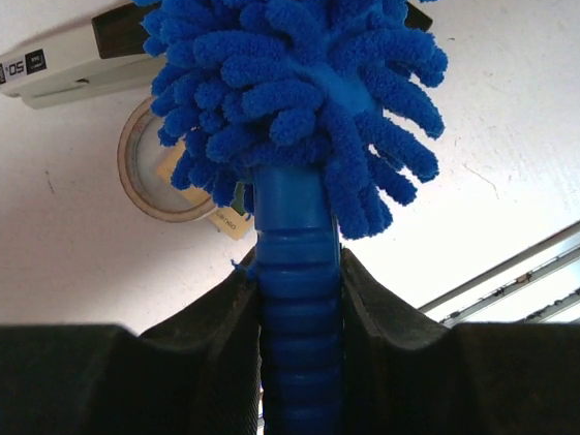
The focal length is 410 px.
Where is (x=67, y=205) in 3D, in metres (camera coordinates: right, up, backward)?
(-0.166, 0.009, -0.309)

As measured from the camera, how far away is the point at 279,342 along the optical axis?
0.115m

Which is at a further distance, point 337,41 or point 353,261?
point 353,261

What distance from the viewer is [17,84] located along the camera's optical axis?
0.267 metres

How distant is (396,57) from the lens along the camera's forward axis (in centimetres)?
10.4

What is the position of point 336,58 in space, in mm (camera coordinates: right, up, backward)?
(12, 41, -104)

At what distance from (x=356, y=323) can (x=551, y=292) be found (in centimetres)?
28.0

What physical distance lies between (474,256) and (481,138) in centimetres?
8.7

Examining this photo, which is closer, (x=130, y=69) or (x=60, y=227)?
(x=130, y=69)

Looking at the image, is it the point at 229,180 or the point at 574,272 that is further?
the point at 574,272

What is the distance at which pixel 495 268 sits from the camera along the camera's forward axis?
0.980ft

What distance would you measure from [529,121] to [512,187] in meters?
0.050

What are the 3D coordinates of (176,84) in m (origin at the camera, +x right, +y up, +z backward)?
(-0.033, 0.038, -0.117)

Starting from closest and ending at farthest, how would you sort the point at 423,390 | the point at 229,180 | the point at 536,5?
the point at 423,390 < the point at 229,180 < the point at 536,5

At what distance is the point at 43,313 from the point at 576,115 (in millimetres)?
426

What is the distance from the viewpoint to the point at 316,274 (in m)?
0.114

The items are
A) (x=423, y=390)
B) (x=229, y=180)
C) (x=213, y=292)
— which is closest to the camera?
(x=423, y=390)

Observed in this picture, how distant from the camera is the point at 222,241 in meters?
0.306

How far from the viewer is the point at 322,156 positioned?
0.108 m

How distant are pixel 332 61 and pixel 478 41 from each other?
0.236 m

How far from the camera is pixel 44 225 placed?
0.311m

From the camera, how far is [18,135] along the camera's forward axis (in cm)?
30.6

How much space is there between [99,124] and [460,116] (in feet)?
0.872
